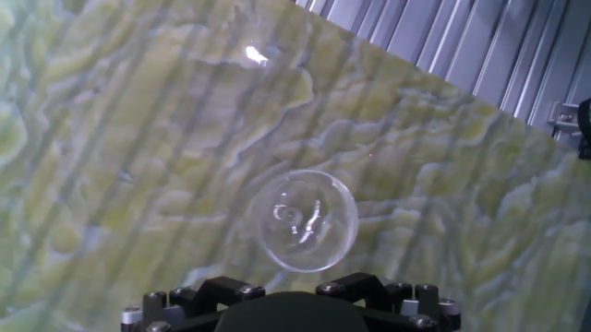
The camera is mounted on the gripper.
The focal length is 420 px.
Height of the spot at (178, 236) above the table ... 0 cm.
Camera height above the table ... 45 cm.
